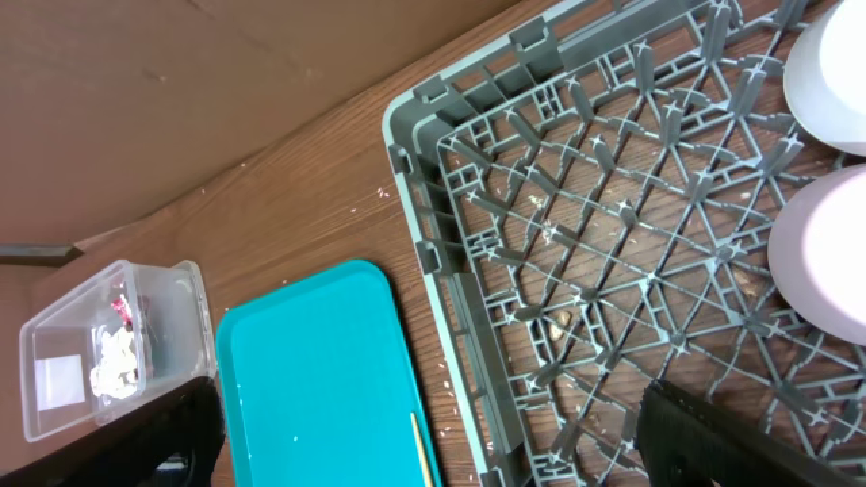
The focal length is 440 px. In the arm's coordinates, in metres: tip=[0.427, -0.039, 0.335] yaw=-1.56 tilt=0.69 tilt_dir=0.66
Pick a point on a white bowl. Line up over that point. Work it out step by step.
White bowl: pixel (826, 257)
Going straight down, the gripper lands at: (597, 317)
Error right in the image ≈ 0.137 m
Error up in the image ≈ 0.044 m
Image right, in the arm's axes = (cos(yaw), sin(yaw)) = (cos(-1.56), sin(-1.56)) = (0.011, -1.000)
Image up, in the arm's axes = (-sin(yaw), cos(yaw)) = (1.000, 0.011)
Move = error right * image right + error up * image up = 0.137 * (0.011, -1.000) + 0.044 * (1.000, 0.011) = (0.046, -0.137) m
Goal = tip + move = (0.427, -0.039) + (0.046, -0.137) = (0.473, -0.176) m
Distance to move = sqrt(0.046^2 + (-0.137)^2) = 0.145 m
Lined up before the move (within 0.02 m)? 0.145 >= 0.02, so no
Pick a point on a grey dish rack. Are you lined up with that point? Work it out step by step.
Grey dish rack: pixel (568, 244)
Going straight down, the gripper lands at: (597, 317)
Error right in the image ≈ -0.023 m
Error up in the image ≈ 0.066 m
Image right, in the arm's axes = (cos(yaw), sin(yaw)) = (cos(-1.56), sin(-1.56)) = (0.011, -1.000)
Image up, in the arm's axes = (-sin(yaw), cos(yaw)) = (1.000, 0.011)
Move = error right * image right + error up * image up = -0.023 * (0.011, -1.000) + 0.066 * (1.000, 0.011) = (0.066, 0.024) m
Goal = tip + move = (0.427, -0.039) + (0.066, 0.024) = (0.493, -0.015) m
Distance to move = sqrt(0.066^2 + 0.024^2) = 0.070 m
Lined up (within 0.02 m)? 0.070 >= 0.02, so no
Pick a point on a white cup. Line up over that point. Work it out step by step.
White cup: pixel (832, 68)
Going straight down, the gripper lands at: (597, 317)
Error right in the image ≈ 0.150 m
Error up in the image ≈ 0.160 m
Image right, in the arm's axes = (cos(yaw), sin(yaw)) = (cos(-1.56), sin(-1.56)) = (0.011, -1.000)
Image up, in the arm's axes = (-sin(yaw), cos(yaw)) = (1.000, 0.011)
Move = error right * image right + error up * image up = 0.150 * (0.011, -1.000) + 0.160 * (1.000, 0.011) = (0.162, -0.148) m
Goal = tip + move = (0.427, -0.039) + (0.162, -0.148) = (0.589, -0.187) m
Distance to move = sqrt(0.162^2 + (-0.148)^2) = 0.219 m
Lined up before the move (within 0.02 m)? 0.219 >= 0.02, so no
